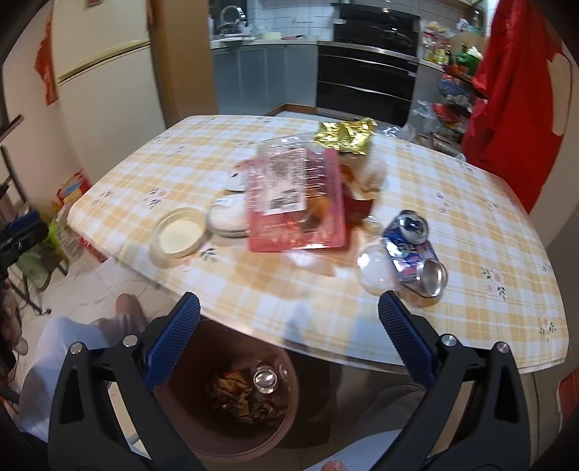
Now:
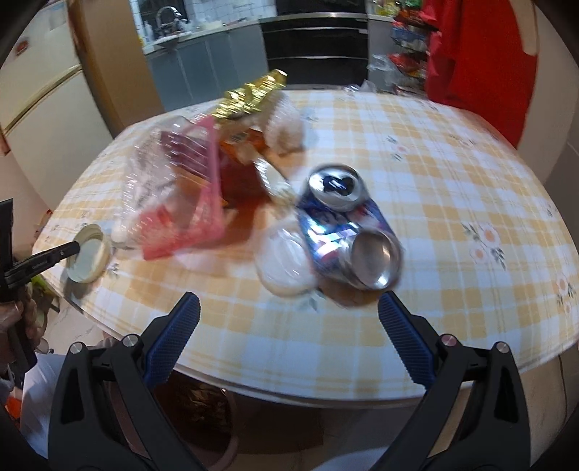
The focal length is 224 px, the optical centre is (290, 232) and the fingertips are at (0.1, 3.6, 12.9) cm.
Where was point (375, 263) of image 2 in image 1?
[434, 282]
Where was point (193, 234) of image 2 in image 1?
[314, 240]
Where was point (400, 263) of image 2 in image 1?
[445, 284]
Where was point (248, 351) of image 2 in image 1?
[354, 331]
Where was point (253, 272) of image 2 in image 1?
[354, 276]
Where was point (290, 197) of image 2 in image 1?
[379, 228]
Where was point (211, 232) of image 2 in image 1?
[333, 242]
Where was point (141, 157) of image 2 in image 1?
[277, 165]
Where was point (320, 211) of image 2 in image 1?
[400, 241]
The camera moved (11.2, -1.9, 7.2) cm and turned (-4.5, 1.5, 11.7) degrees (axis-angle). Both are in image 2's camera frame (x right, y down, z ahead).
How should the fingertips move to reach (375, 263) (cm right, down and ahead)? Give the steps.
Match in image 1: (434, 282)
Lens distortion: too large to triangulate
Estimated depth ≈ 16.4 cm
Right of the camera ≈ 6.6 cm
Down from the camera ≈ 2.5 cm
Offset = (right, down, depth) - fingertips = (6.6, 2.5, 16.4) - (0.1, 3.6, 12.9) = (6.5, -1.1, 3.5) cm
Would closing now pinch that exact spot? no
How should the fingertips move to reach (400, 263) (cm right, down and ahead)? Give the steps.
Match in image 1: (445, 284)
Lens distortion: too large to triangulate
Estimated depth ≈ 16.7 cm
Right of the camera ≈ 9.1 cm
Down from the camera ≈ 2.6 cm
Offset = (right, down, depth) - fingertips = (9.1, 2.6, 16.7) - (0.1, 3.6, 12.9) = (9.0, -1.0, 3.8) cm
Would closing now pinch that exact spot? no
